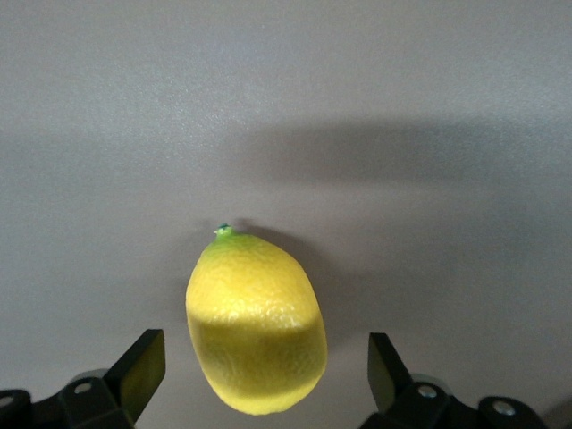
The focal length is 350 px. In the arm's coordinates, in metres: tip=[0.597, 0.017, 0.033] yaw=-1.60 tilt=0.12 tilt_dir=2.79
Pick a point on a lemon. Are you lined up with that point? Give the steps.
Lemon: pixel (255, 321)
Going straight down, the gripper lands at: (267, 349)
Offset right in the picture ~ -0.003 m
Offset up in the picture ~ 0.023 m
Picture right, in the arm's axes = (cos(yaw), sin(yaw)) = (cos(-1.60), sin(-1.60)) = (-0.029, -1.000)
Picture up, in the arm's axes = (-sin(yaw), cos(yaw)) = (1.000, -0.029)
Move = offset right * picture right + offset up * picture up = -0.003 * (-0.029, -1.000) + 0.023 * (1.000, -0.029) = (0.023, 0.002) m
New position = tip + move = (0.597, 0.017) + (0.023, 0.002) = (0.620, 0.019) m
Length of the move = sqrt(0.023**2 + 0.002**2) = 0.023 m
Lined up (within 0.02 m)? 0.023 >= 0.02, so no
